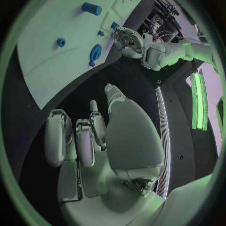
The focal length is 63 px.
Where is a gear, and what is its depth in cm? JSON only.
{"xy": [96, 52], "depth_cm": 20.0}
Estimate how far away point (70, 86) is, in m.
0.22
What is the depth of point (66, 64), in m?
0.13
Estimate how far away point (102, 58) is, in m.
0.30
